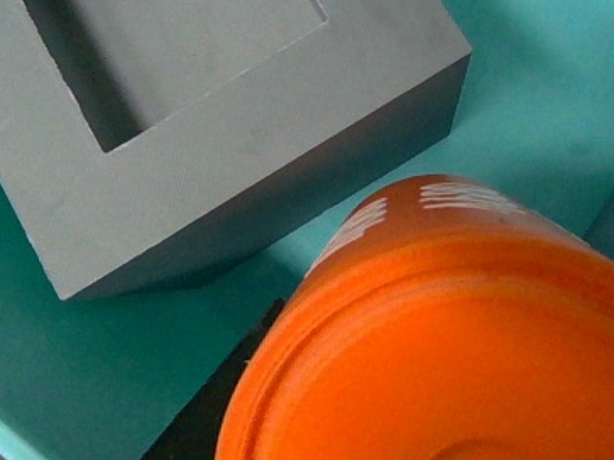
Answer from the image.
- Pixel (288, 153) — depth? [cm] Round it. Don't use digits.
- twelve centimetres
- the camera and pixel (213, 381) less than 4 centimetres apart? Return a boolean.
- false
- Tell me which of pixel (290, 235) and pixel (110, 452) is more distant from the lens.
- pixel (290, 235)
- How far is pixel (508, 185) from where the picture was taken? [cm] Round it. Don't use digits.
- nineteen centimetres
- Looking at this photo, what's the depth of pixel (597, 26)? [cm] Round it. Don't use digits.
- nineteen centimetres
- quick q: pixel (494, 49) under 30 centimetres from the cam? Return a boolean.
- true
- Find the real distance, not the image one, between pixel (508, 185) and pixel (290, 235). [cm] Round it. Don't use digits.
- seven centimetres
